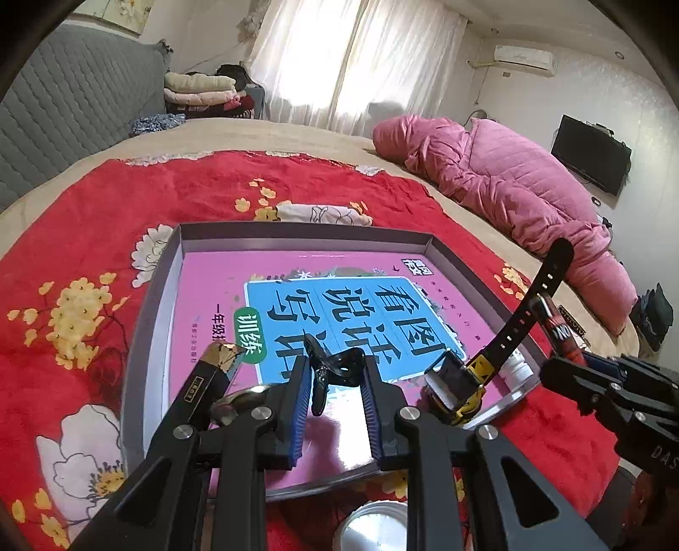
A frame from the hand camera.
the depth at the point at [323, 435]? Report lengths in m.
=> 0.131 m
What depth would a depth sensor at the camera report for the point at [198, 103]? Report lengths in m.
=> 1.147 m
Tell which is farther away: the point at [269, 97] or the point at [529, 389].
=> the point at [269, 97]
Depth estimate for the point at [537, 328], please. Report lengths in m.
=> 0.285 m
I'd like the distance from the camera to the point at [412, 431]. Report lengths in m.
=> 0.070 m
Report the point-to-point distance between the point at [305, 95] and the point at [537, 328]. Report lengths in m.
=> 2.769 m
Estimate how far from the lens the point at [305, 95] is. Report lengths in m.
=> 2.029 m
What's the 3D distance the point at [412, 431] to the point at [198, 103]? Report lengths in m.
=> 1.904 m
